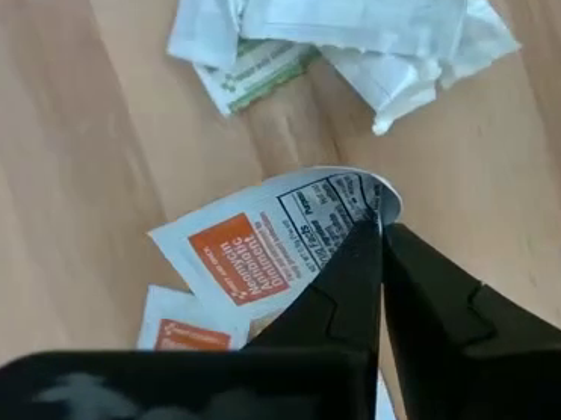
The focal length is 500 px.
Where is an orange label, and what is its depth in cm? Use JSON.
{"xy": [230, 250], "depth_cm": 13.7}
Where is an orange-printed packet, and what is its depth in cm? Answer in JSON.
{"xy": [180, 325], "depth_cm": 14.8}
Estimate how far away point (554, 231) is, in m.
0.141
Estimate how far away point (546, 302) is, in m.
0.143
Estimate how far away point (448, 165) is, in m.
0.140
